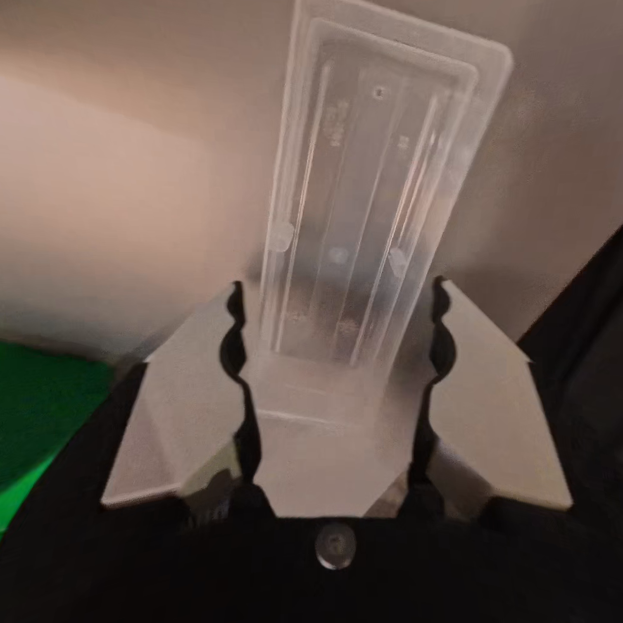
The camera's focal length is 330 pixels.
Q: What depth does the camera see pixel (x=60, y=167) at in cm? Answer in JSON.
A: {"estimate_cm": 14.3}
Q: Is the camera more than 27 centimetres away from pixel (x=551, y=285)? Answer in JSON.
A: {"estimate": false}
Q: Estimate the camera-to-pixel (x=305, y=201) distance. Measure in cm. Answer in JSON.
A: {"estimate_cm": 14.1}
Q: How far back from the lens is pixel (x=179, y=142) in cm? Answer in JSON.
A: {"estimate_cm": 13.4}
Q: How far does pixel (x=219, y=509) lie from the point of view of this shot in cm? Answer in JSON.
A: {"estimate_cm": 7.1}
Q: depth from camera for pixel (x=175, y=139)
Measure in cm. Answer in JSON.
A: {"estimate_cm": 13.4}
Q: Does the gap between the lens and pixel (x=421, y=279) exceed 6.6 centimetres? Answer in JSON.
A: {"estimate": true}
